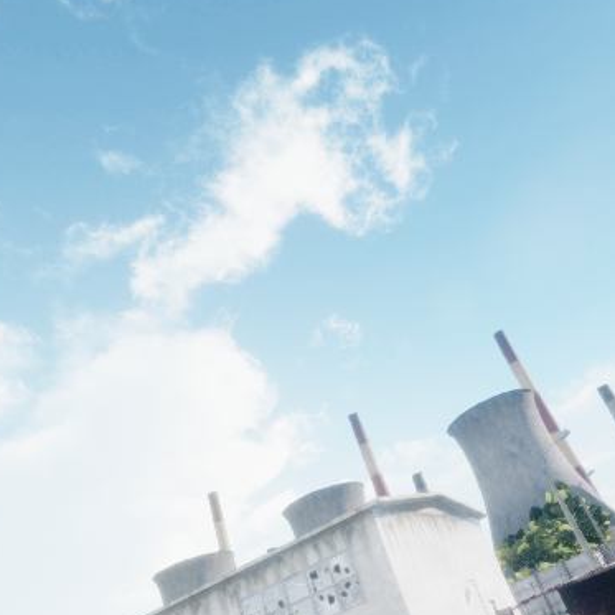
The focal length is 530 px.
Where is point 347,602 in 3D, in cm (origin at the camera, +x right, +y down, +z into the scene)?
(433, 3058, 5099)

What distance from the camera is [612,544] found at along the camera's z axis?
153 feet

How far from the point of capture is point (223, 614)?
21.2 meters

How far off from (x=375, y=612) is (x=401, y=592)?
127cm

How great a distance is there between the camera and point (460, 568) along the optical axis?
951 inches

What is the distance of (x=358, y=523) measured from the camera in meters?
19.5

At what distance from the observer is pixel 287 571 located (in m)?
20.4

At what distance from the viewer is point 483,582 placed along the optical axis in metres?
25.9

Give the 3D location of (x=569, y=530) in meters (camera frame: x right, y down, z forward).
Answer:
(24.64, 20.76, 44.28)

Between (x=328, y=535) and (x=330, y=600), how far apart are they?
750 inches

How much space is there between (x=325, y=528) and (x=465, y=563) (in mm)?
10364

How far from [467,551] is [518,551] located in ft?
81.3

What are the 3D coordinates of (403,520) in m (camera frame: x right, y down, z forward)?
(4.25, 9.25, 21.50)

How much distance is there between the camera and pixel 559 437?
29358mm

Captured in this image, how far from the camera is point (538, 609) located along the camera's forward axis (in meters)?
41.3

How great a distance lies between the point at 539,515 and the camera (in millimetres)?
50040

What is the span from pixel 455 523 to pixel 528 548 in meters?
28.9
